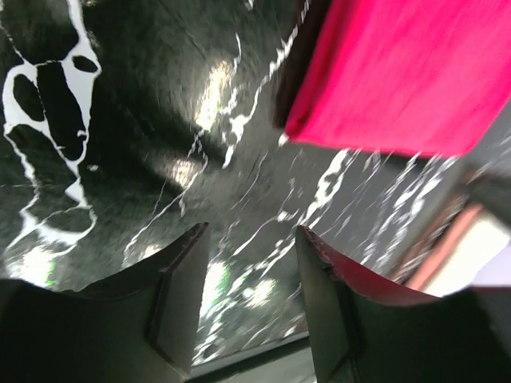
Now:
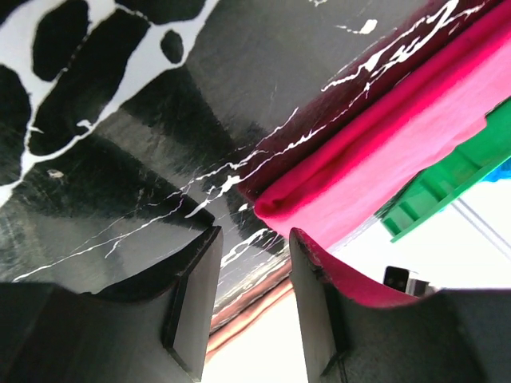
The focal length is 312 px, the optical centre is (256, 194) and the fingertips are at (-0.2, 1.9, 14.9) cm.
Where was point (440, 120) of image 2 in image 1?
out of view
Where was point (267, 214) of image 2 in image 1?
[299, 133]
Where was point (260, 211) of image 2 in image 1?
[293, 134]
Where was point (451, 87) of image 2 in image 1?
out of view
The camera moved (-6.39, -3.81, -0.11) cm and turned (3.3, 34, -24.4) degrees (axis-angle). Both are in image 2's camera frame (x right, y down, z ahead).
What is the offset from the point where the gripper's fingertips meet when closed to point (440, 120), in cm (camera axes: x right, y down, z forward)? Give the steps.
Match in image 1: out of view, so can't triangulate
Depth by eye ≈ 18.3 cm
Right of the camera = (x - centre x) * depth / focal length = (440 - 256) * 18.3 / 312 = 10.8 cm
Down from the camera = (y - centre y) * depth / focal length = (120 - 194) * 18.3 / 312 = -4.3 cm
Offset = (right, down, depth) - fingertips = (10.8, -4.3, 18.3) - (-0.2, 1.9, 14.9) = (11.0, -6.2, 3.4) cm
Between the fingers? no
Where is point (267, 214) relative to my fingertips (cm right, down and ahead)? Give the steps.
Match in image 1: (299, 133)
Lens distortion: small
Corrected for the turn = (299, 133) rotated by (-3.3, -34, 24.4) degrees = (130, 131)
Shift in x = 130 - 267 = -137 px
Pixels from centre = 130 - 256 = -126 px
Depth = (focal length * move right - pixels from centre * move ahead) / shift = (312 * (-6.39) - (-126) * (-0.11)) / (-137) = (-1993.68 - 13.86) / (-137) = -2007.54 / (-137) = 14.7 cm
Right of the camera = (x - centre x) * depth / focal length = (267 - 256) * 14.7 / 312 = 0.5 cm
Down from the camera = (y - centre y) * depth / focal length = (214 - 194) * 14.7 / 312 = 0.9 cm
Offset = (right, down, depth) - fingertips = (0.5, 0.9, 14.7) - (-0.2, 1.9, 14.9) = (0.7, -1.0, -0.2) cm
Between the fingers? maybe
